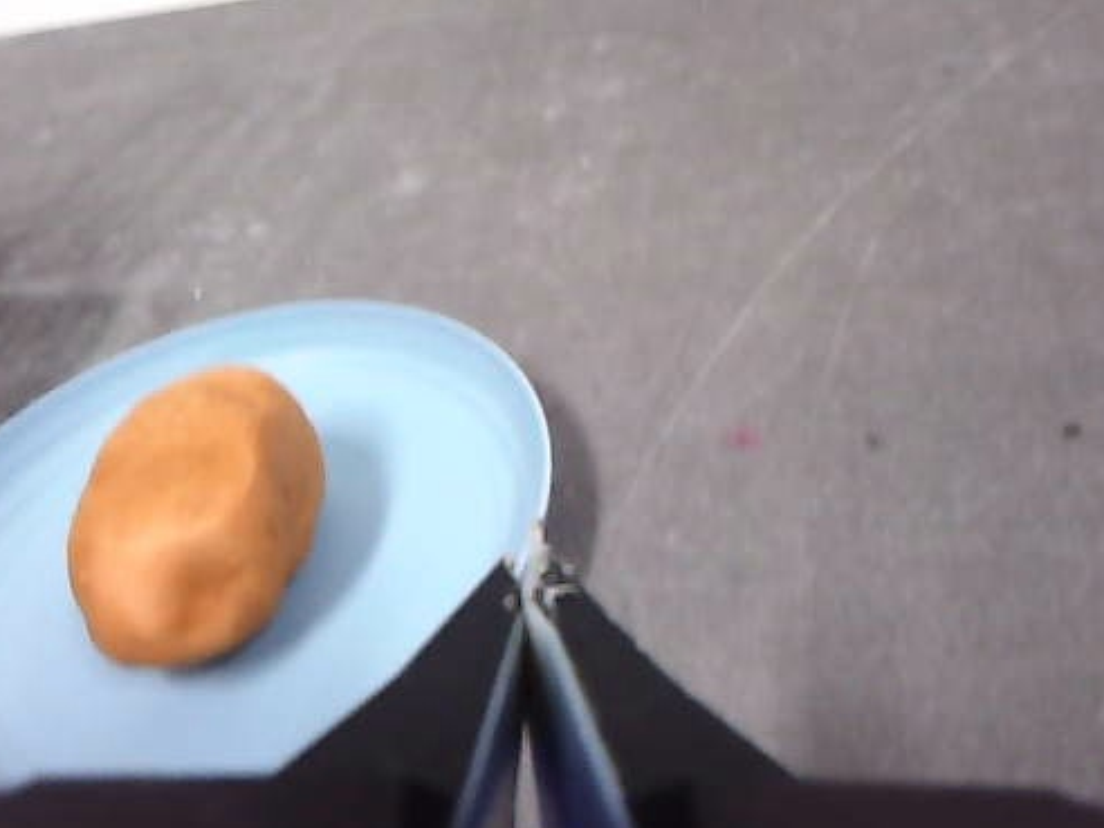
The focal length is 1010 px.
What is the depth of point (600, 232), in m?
0.416
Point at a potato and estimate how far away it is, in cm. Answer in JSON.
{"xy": [200, 512], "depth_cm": 24.5}
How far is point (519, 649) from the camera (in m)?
0.111
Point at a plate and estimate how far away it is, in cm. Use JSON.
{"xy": [447, 436], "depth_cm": 32.5}
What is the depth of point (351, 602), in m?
0.281
